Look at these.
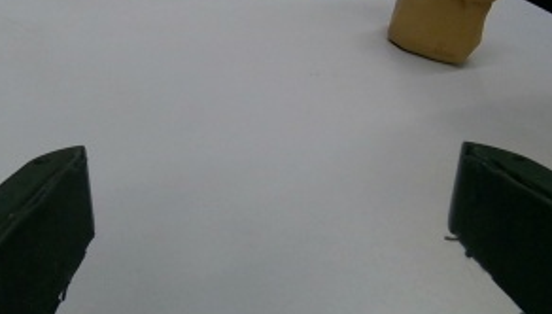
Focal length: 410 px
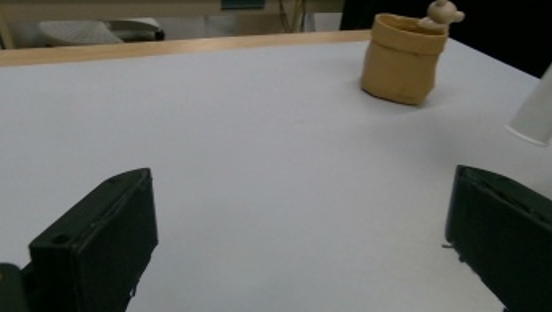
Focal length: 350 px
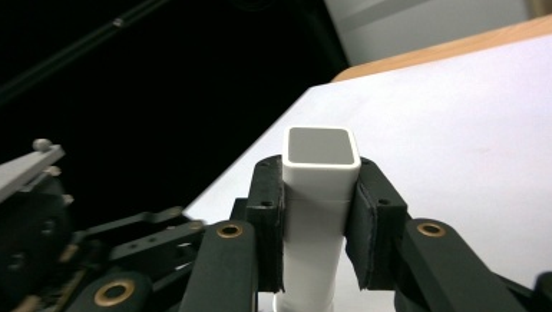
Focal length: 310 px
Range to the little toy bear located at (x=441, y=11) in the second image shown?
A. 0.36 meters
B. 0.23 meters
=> A
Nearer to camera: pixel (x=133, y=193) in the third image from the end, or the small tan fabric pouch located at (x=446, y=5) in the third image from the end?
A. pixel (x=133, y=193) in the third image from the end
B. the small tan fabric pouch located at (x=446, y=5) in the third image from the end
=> A
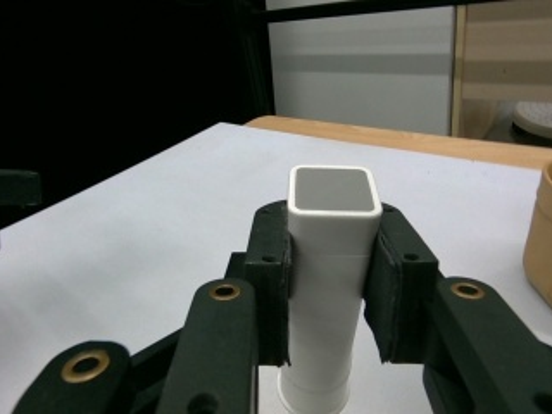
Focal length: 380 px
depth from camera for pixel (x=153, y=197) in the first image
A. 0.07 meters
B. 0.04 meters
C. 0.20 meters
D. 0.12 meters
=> C
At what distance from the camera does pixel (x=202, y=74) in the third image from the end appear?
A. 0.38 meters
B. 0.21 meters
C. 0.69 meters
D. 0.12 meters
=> A
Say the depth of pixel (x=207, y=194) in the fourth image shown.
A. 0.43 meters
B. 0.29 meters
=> A
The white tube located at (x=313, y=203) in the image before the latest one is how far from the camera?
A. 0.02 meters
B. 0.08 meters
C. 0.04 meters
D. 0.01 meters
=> B
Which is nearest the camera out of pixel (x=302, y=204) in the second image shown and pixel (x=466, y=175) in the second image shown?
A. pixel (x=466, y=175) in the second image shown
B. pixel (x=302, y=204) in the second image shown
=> A
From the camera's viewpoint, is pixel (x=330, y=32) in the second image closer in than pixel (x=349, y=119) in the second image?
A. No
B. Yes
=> A
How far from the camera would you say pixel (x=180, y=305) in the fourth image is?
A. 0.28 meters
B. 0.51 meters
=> A
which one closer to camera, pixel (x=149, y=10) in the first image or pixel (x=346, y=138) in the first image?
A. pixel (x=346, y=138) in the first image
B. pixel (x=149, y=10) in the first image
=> A
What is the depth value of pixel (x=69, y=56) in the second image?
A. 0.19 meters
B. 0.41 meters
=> B
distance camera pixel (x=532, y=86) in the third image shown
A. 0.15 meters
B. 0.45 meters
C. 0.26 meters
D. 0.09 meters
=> C
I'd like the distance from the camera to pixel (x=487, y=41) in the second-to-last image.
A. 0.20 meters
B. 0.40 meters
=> B
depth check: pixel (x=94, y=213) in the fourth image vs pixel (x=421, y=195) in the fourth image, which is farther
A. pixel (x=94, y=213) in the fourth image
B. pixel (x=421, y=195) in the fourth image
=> A
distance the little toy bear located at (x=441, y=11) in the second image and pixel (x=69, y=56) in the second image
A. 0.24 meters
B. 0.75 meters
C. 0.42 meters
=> C
